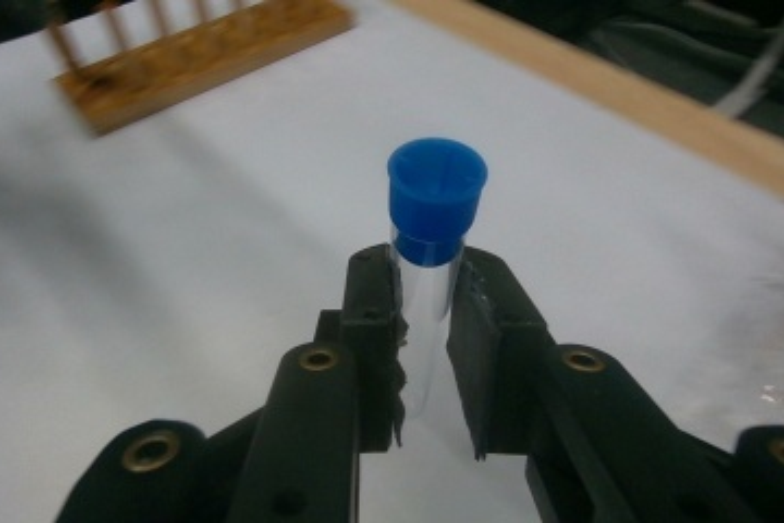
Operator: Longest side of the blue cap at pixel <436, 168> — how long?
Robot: 2 cm.
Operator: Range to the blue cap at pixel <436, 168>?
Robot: 7 cm.
